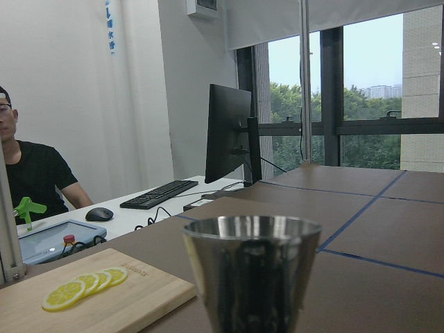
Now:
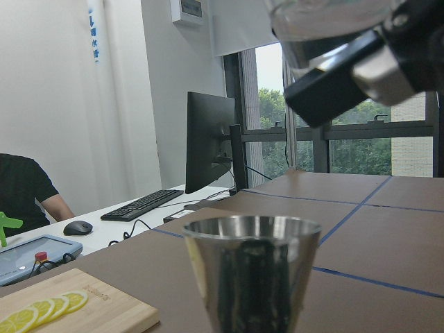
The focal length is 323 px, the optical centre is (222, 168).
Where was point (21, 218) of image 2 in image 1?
[44, 203]
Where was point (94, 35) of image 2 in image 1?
[110, 26]
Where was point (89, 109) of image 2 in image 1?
[103, 100]
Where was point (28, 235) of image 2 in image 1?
[51, 220]
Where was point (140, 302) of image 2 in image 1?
[177, 278]
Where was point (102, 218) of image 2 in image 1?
[121, 205]
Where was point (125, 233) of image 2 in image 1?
[150, 219]
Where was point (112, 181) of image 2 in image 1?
[125, 171]
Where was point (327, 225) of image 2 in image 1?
[345, 215]
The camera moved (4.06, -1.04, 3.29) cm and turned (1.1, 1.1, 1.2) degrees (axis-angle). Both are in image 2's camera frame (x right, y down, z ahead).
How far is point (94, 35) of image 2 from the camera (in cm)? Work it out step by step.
In image 1: (110, 26)
Lens distortion: small
With the camera's turn undone = (110, 26) rotated by (-1.1, -1.1, -1.2) degrees = (101, 35)
Shift in x = 101 − 94 = 7 px, too small to triangulate
Depth by eye ≈ 243.4 cm
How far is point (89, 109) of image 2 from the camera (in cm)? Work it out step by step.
In image 1: (103, 100)
Lens distortion: small
With the camera's turn undone = (103, 100) rotated by (-1.1, -1.1, -1.2) degrees = (95, 109)
Shift in x = 95 − 89 = 6 px, too small to triangulate
Depth by eye ≈ 273.2 cm
